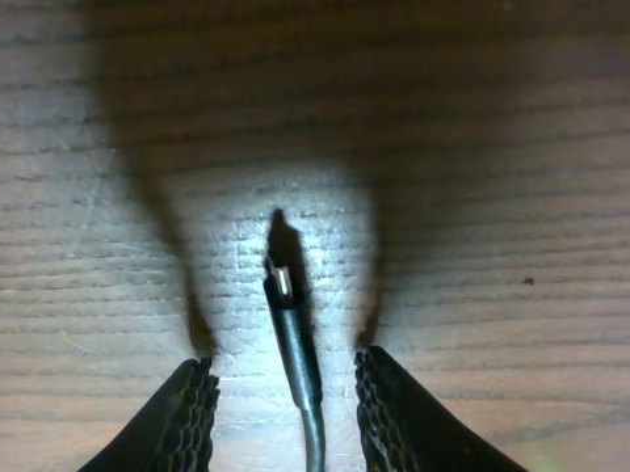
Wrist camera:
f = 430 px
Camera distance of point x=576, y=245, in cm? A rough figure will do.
8 cm
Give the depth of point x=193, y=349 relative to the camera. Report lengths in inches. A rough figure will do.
4 in
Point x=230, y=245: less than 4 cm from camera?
no
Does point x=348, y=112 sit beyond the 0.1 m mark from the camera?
no
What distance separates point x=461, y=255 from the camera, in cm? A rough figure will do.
8 cm
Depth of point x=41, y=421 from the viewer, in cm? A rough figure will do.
11 cm
